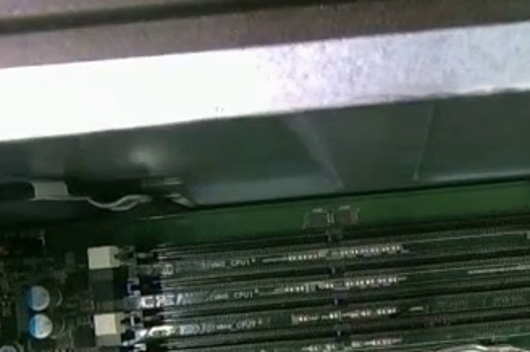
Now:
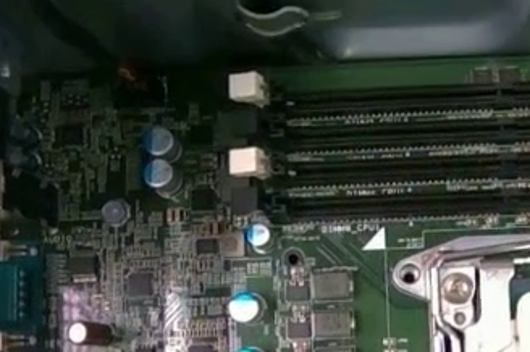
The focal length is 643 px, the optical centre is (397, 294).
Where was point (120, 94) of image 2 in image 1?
[3, 248]
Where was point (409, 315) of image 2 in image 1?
out of view
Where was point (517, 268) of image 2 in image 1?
out of view
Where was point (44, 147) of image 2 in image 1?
out of view
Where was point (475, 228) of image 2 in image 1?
out of view
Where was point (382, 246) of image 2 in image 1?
out of view
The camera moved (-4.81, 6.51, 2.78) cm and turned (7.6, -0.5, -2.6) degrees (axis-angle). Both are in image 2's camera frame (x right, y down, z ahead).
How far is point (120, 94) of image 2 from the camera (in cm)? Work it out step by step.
In image 1: (3, 248)
Lens distortion: small
With the camera's turn undone = (3, 248) rotated by (-7.6, 0.5, 2.6) degrees = (12, 316)
Shift in y = 316 − 94 = 222 px
Pixels from centre = 316 − 294 = 22 px
Depth = (focal length × move down − pixels from centre × move ahead) ÷ shift = (643 × 6.51 − 22 × 2.78) ÷ 222 = (4185.93 − 61.16) ÷ 222 = 4124.77 ÷ 222 = 18.6 cm
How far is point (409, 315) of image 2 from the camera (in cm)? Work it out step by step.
In image 1: out of view, so can't triangulate
Estimated depth ≈ 17.9 cm
